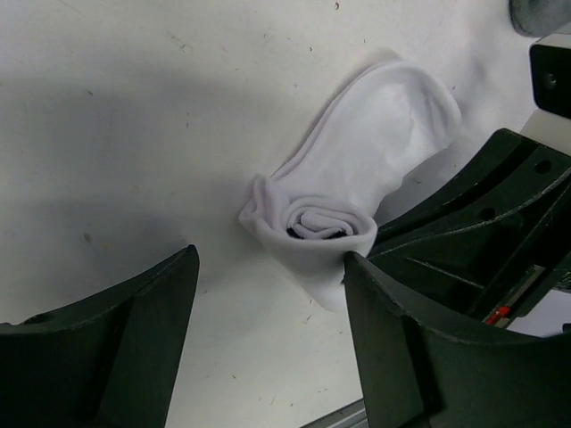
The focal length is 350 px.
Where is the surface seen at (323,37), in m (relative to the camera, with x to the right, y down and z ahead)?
(0.018, -0.081, 0.157)

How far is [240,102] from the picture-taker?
14.4cm

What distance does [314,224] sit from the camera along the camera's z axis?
0.171 metres

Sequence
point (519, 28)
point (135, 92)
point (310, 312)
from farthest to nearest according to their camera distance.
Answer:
1. point (519, 28)
2. point (310, 312)
3. point (135, 92)

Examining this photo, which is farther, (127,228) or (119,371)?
(127,228)

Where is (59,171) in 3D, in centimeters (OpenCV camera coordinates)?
(-7.4, -1.5, 11.3)

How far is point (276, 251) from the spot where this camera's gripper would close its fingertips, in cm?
0.8

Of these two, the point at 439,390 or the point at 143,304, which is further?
the point at 143,304

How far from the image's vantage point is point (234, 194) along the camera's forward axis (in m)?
0.159

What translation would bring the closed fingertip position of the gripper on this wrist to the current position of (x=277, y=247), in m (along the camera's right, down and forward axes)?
(0.003, -0.004, 0.006)

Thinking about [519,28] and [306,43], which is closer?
[306,43]

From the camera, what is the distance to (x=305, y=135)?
172 mm

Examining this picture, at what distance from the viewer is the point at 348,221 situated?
0.574 feet

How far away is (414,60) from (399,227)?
98mm

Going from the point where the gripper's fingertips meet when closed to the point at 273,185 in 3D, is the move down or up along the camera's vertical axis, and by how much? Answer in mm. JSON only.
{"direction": "up", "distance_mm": 32}

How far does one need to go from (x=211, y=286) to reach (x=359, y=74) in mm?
131

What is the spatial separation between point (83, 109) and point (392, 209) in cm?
19.6

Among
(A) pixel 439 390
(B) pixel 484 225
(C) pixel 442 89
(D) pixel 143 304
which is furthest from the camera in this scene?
(C) pixel 442 89

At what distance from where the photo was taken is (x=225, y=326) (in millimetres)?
186

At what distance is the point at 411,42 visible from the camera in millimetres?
195

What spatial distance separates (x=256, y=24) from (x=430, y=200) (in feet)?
0.429

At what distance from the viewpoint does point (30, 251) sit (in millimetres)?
117

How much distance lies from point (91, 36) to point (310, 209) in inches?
4.41

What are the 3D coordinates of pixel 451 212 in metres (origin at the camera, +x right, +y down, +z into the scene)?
(0.091, -0.002, 0.189)

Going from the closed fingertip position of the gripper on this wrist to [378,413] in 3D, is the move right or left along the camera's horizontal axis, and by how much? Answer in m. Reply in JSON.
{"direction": "right", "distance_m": 0.033}

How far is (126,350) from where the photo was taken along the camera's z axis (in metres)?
0.082

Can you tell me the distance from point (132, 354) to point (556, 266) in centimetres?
19.7
